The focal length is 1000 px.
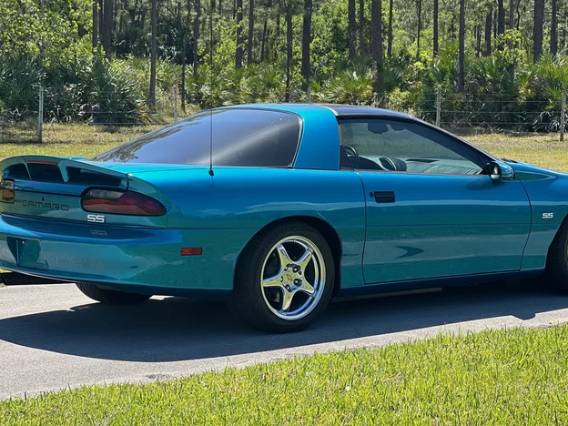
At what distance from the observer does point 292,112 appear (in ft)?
21.0

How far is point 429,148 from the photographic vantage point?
6850 millimetres

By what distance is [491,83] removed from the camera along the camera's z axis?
1248 inches

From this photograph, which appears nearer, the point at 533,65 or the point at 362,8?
the point at 533,65

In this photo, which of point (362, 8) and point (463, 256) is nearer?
point (463, 256)

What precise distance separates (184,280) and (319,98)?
91.0 ft

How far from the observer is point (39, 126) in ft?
82.0

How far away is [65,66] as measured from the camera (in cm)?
3084

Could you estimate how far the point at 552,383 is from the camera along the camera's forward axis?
4607 mm

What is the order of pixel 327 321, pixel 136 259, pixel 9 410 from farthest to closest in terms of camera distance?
pixel 327 321, pixel 136 259, pixel 9 410

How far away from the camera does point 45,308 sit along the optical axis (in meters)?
6.87

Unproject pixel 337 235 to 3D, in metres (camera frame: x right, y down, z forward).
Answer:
(0.32, 0.14, 6.07)

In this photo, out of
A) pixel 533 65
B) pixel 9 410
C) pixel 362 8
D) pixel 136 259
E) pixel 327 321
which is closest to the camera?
pixel 9 410

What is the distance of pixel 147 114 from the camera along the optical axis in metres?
31.4

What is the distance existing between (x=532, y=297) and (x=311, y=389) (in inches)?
131

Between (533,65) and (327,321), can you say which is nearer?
(327,321)

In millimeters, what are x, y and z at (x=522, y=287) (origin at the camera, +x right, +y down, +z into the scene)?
(1871, 583, 7784)

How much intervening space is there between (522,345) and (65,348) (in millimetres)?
2542

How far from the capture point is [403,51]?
4211 cm

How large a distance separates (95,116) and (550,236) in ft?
80.3

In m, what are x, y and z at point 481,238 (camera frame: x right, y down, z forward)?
(1.34, 0.17, 6.73)

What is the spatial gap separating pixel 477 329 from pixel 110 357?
2.27 m

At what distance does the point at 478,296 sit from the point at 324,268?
186 centimetres
